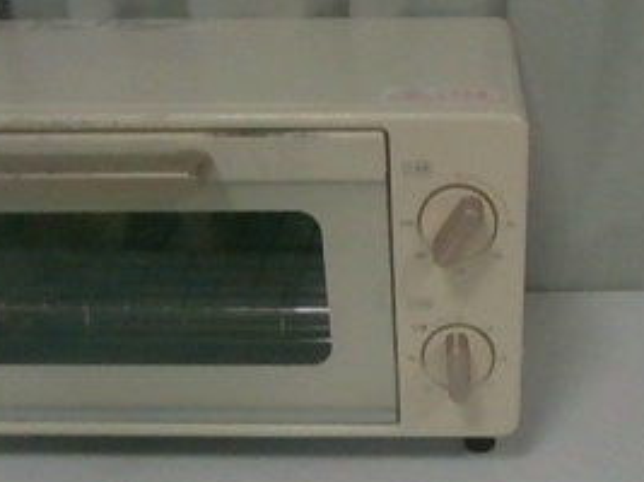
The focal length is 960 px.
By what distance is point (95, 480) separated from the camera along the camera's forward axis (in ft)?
1.727

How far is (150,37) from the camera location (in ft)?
1.835

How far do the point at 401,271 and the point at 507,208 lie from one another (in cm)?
5.8

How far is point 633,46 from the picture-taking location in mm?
572

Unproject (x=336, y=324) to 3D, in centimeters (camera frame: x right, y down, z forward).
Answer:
(0.8, 4.1, 46.8)

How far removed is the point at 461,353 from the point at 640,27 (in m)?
0.245

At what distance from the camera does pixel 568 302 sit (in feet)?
2.208

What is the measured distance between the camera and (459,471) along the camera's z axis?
512 mm

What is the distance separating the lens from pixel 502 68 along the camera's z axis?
19.22 inches

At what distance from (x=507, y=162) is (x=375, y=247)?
73 millimetres

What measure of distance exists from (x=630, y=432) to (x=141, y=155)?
1.030 ft

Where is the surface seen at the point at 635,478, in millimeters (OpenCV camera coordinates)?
(170, 129, 499)

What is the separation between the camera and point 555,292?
2.203ft

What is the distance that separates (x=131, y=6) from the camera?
60.5 centimetres

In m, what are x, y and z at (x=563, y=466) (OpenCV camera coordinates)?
(0.133, 0.124, 0.510)

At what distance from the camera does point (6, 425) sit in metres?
0.518
